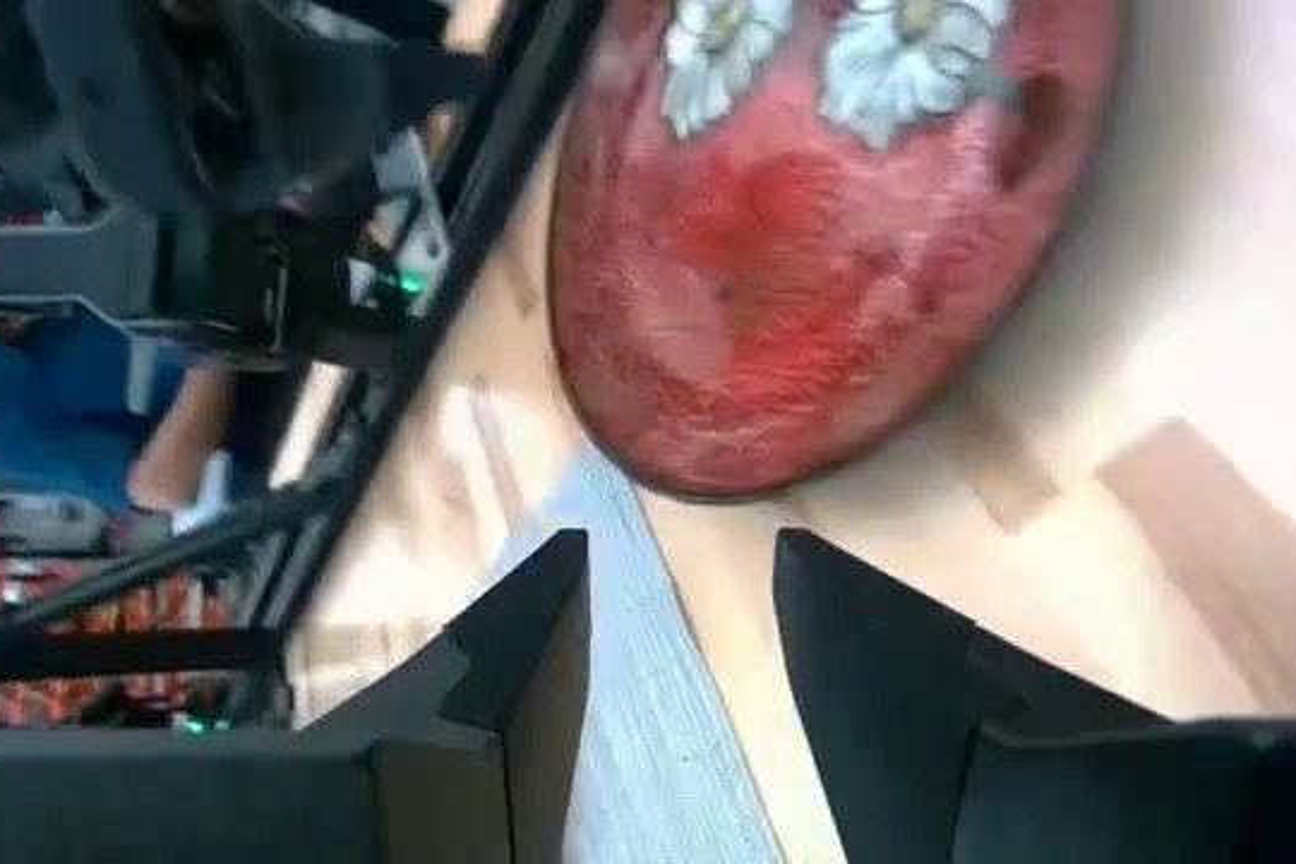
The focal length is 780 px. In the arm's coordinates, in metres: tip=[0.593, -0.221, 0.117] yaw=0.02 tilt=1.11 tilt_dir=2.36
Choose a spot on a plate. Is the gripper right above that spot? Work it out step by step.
Plate: at (812, 217)
Spot straight below the gripper: (1057, 613)
Error right in the image ≈ -0.043 m
Error up in the image ≈ 0.117 m
Image right, in the arm's axes = (cos(yaw), sin(yaw)) = (cos(0.02), sin(0.02)) = (1.000, 0.020)
Image up, in the arm's axes = (-sin(yaw), cos(yaw)) = (-0.020, 1.000)
Move = error right * image right + error up * image up = -0.043 * (1.000, 0.020) + 0.117 * (-0.020, 1.000) = (-0.045, 0.116) m
Goal = tip + move = (0.593, -0.221) + (-0.045, 0.116) = (0.548, -0.105) m
Length of the move = sqrt((-0.045)^2 + 0.116^2) = 0.124 m
Lined up (within 0.02 m)? 0.124 >= 0.02, so no
